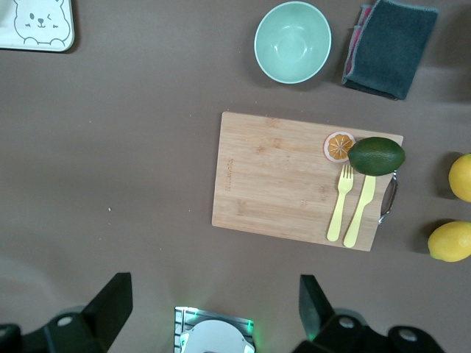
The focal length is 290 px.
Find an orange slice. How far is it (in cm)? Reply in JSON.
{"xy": [339, 143], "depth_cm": 51.3}
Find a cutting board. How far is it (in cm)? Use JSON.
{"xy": [275, 189], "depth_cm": 56.0}
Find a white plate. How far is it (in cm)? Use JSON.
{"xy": [33, 25], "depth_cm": 54.6}
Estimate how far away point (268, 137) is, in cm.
53.3
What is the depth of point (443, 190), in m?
0.529
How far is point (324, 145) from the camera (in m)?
0.519
